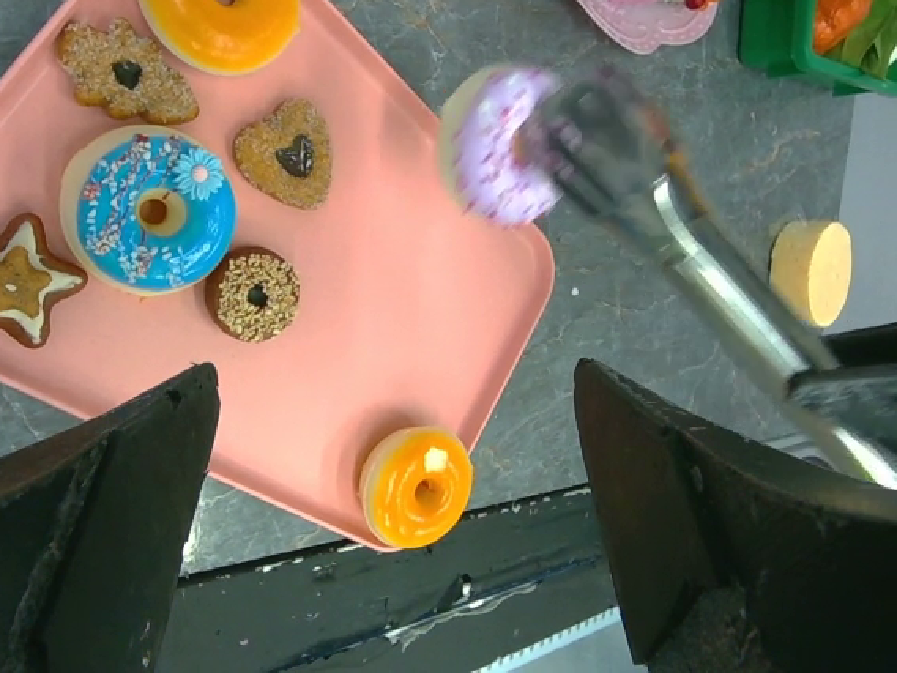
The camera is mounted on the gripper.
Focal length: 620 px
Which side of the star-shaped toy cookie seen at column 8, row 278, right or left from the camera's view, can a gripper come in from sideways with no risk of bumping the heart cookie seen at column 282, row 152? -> left
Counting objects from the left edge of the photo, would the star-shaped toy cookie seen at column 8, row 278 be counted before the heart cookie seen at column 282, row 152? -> yes
